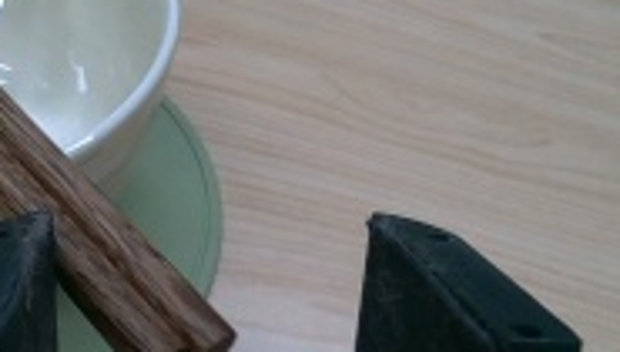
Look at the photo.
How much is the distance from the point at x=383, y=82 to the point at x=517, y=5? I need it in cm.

Estimated: 8.2 cm.

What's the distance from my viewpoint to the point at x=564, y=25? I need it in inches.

It's roughly 12.4 in from the lens.

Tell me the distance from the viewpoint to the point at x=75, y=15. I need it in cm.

Estimated at 19.1 cm.

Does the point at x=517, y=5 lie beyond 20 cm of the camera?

Yes.

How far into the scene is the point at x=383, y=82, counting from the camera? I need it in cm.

Close to 26.8 cm.

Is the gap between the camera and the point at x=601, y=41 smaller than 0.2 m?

No.

